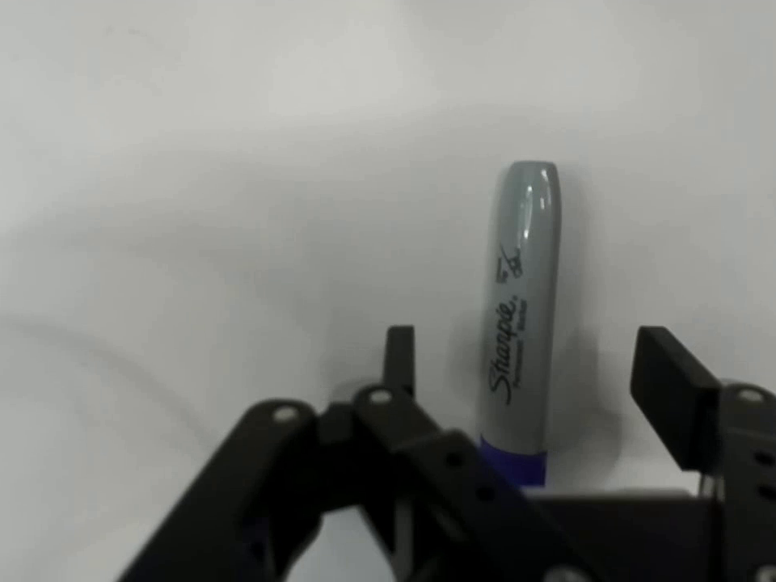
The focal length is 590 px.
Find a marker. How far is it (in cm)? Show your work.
Pixel: (520, 315)
Endpoints: (483, 320), (553, 325)
Size in the image = √((553 − 483)² + (325 − 320)²) = 70 px
Actual size ≈ 2.1 cm
Distance from the camera = focal length × actual size / size in the image = 590 × 2.1 / 70 = 17.7 cm
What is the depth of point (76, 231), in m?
0.175
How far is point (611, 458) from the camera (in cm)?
20.5
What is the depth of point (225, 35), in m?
0.167
